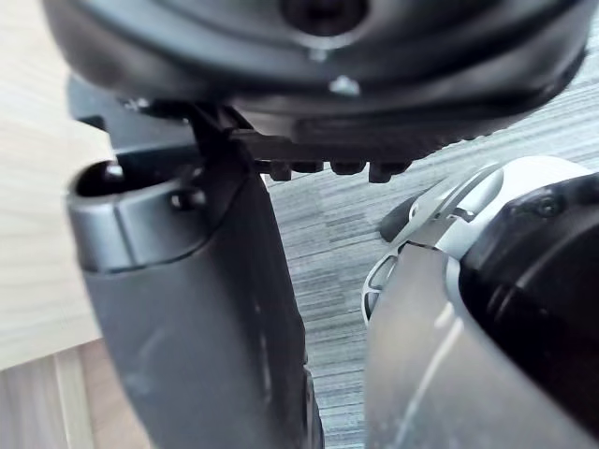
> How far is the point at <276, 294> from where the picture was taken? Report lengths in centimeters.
6.8 centimeters
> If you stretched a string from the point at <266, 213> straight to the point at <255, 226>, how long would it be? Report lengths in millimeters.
8 millimeters
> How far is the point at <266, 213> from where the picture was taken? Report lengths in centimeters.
7.0 centimeters
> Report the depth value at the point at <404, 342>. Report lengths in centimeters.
8.0 centimeters
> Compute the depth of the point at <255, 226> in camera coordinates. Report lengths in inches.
2.5 inches
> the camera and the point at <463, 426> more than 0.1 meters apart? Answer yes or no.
No
